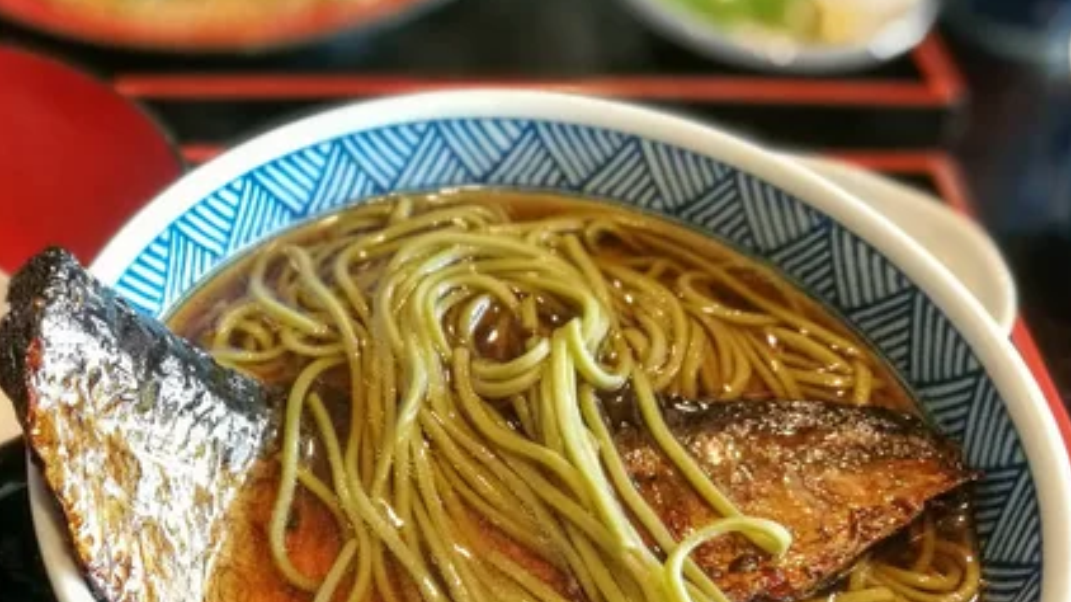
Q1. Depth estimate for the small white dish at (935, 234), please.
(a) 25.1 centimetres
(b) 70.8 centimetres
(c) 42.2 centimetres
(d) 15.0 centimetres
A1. (c) 42.2 centimetres

